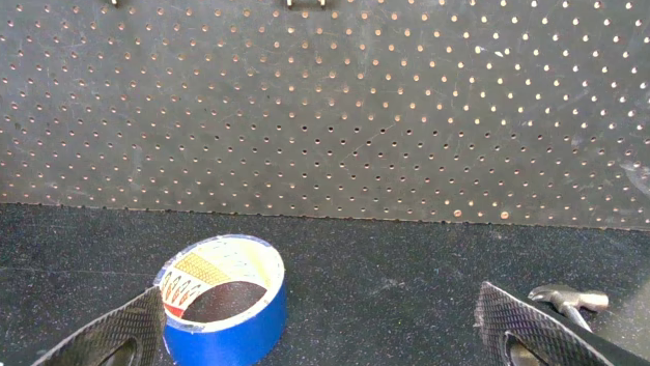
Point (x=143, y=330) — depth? 8 centimetres.
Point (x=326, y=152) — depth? 34 centimetres.
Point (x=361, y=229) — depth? 36 centimetres.
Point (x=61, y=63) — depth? 32 centimetres.
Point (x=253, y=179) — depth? 36 centimetres.
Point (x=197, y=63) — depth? 31 centimetres.
